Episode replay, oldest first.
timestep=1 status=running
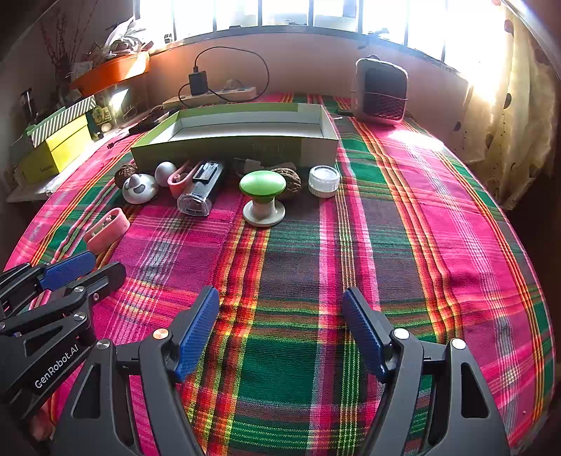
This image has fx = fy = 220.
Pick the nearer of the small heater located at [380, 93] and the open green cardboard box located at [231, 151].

the open green cardboard box

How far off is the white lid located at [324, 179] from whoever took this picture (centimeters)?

17.6 cm

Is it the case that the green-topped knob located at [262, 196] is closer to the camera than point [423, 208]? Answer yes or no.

yes

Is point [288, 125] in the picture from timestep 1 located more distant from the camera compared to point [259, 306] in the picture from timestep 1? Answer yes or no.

yes

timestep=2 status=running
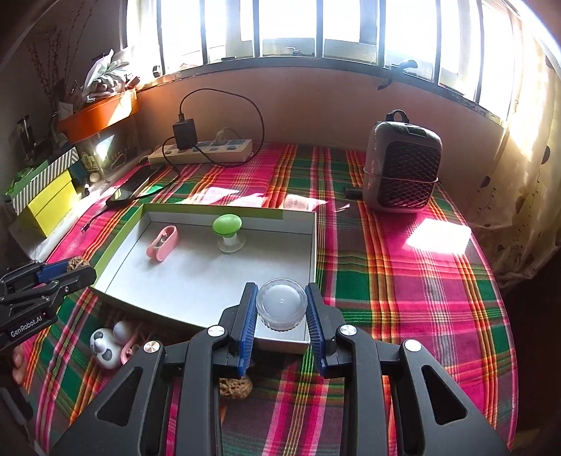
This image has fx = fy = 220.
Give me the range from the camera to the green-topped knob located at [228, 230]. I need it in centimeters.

22.6 cm

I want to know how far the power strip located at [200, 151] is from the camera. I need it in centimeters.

41.4 cm

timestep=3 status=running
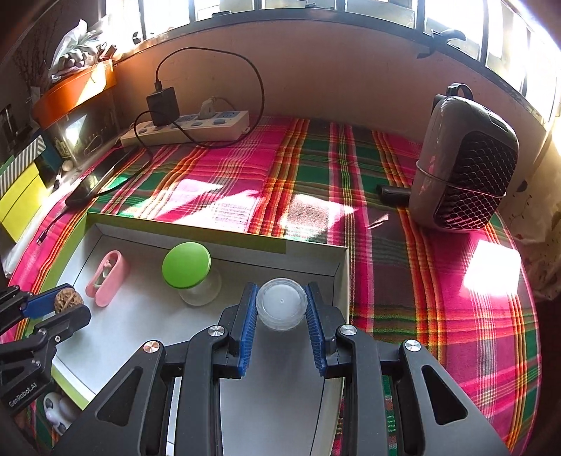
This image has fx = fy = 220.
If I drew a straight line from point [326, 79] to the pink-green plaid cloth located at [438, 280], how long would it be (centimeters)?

34.7 cm

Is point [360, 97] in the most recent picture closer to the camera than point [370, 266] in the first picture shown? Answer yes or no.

no

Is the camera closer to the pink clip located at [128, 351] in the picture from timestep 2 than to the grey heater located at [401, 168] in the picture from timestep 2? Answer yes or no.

yes

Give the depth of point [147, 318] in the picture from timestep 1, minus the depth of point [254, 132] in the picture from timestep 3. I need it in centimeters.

-20.4 cm

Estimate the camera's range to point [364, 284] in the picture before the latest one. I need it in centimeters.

21.1 cm

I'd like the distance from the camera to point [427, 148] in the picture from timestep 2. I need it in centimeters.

21.7 cm

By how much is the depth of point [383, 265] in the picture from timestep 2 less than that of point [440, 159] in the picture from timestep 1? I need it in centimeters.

4.5 cm

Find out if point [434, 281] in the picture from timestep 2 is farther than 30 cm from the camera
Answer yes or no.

no

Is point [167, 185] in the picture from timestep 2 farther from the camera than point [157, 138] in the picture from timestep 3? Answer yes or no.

yes

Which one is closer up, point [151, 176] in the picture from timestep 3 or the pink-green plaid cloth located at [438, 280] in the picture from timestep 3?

the pink-green plaid cloth located at [438, 280] in the picture from timestep 3

